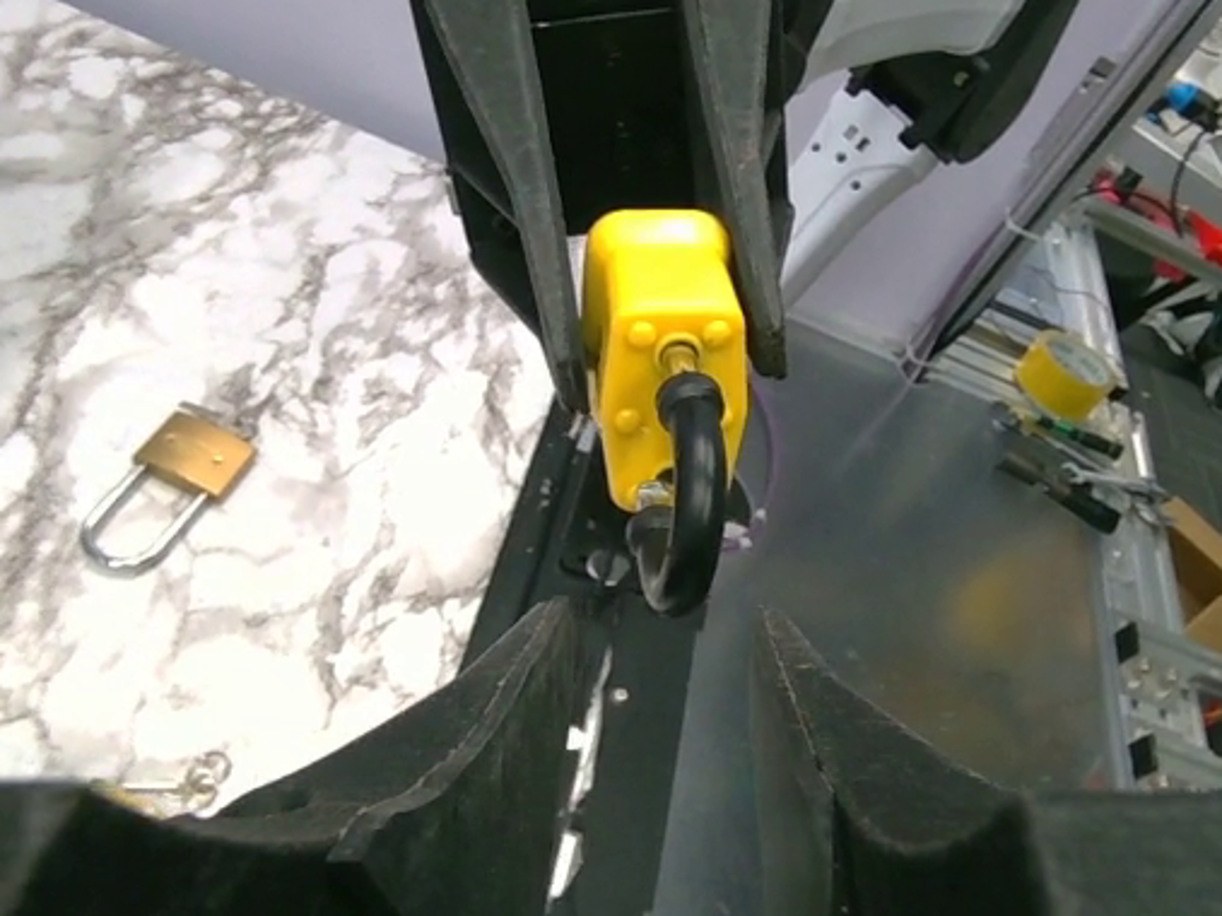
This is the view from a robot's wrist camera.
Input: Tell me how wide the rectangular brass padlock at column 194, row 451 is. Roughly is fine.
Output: 6 centimeters
